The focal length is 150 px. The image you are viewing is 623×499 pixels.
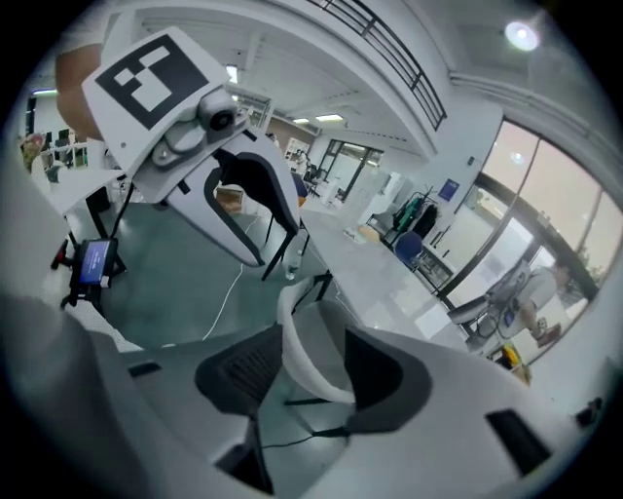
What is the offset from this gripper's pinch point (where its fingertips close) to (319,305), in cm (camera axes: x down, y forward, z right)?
(23.5, 65.7, 3.8)

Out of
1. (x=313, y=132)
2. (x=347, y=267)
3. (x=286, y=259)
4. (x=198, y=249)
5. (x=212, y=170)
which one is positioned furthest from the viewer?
(x=313, y=132)

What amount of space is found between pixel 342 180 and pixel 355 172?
56.5 cm

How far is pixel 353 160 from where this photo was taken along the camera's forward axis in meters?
4.230

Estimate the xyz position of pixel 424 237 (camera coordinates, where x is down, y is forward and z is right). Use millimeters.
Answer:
(-305, 2559, 2256)

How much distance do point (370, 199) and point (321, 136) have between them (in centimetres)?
399.0

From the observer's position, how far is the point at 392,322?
1.511 ft

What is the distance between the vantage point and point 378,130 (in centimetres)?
300.1

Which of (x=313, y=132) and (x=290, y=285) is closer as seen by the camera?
(x=290, y=285)

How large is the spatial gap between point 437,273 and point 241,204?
143.85 inches

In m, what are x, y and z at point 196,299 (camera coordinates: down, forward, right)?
(0.337, 0.849, -0.837)

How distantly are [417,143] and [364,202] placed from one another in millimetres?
1834

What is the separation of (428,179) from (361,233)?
121.23 inches

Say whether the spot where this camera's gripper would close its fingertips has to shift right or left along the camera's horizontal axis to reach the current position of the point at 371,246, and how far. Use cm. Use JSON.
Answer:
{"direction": "right", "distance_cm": 38.4}

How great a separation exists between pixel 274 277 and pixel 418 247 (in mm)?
2334

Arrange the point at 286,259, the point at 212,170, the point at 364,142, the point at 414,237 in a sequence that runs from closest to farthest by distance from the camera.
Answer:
the point at 212,170, the point at 286,259, the point at 414,237, the point at 364,142

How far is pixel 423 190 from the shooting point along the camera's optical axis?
8.768ft

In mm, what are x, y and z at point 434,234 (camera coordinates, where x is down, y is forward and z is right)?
(-370, 2512, 2488)

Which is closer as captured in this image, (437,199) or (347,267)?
(347,267)

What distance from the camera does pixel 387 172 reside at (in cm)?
334.9

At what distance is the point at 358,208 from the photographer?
3.740 metres

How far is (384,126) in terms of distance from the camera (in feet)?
8.559

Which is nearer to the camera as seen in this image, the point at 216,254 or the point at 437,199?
the point at 216,254

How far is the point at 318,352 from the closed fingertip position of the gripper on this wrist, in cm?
59.0

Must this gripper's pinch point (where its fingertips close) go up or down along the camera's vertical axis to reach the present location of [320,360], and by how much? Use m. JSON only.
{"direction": "down", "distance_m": 0.399}

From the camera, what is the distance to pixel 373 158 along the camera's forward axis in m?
3.746

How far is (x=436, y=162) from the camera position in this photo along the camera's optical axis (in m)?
2.366
